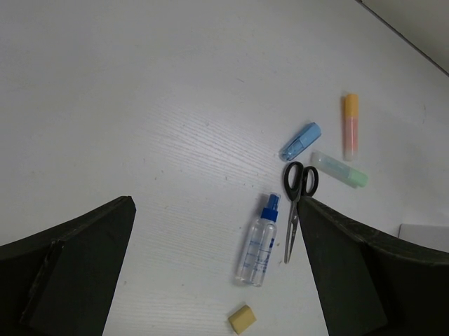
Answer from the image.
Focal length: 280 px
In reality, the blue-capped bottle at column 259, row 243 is 3.7 cm wide.
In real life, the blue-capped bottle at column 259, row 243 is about 12.8 cm long.
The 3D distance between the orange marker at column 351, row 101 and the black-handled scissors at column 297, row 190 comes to 19.4 cm.
